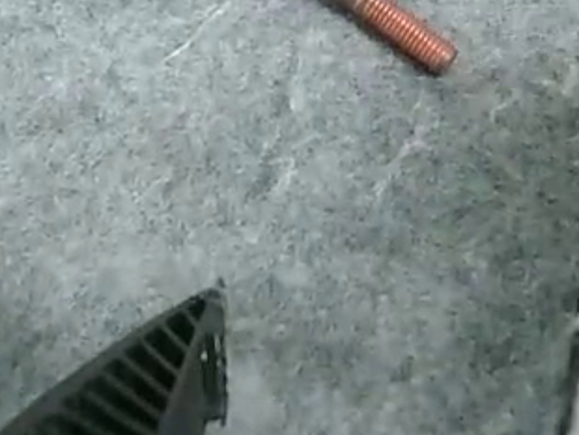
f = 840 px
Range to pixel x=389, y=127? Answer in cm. Roughly 21.7 centimetres.
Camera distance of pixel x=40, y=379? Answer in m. About 0.184 metres from the camera.
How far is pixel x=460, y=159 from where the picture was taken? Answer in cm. The depth is 21.3 centimetres.
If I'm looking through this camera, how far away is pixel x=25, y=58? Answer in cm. Around 22.4 centimetres.
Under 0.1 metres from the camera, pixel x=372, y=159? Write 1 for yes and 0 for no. 0
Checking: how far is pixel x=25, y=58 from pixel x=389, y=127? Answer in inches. I'd say 3.9 inches.
